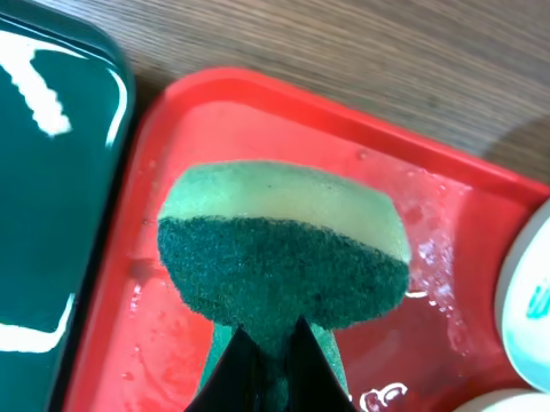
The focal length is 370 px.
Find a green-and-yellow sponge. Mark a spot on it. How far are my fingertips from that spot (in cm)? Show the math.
Where the fingertips would meet: at (272, 338), depth ~ 9.5 cm
Green-and-yellow sponge: at (281, 247), depth ~ 7.8 cm
Forward = object depth - fingertip depth = 7.8 - 9.5 = -1.7 cm
Right of the fingertips ~ 0.2 cm
Down from the fingertips ~ -2.5 cm
Total distance = sqrt(forward**2 + right**2 + down**2) = sqrt((-1.7)**2 + 0.2**2 + (-2.5)**2) = 3.0 cm
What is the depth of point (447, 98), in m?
0.226
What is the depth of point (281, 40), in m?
0.200
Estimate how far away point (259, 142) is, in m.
0.206
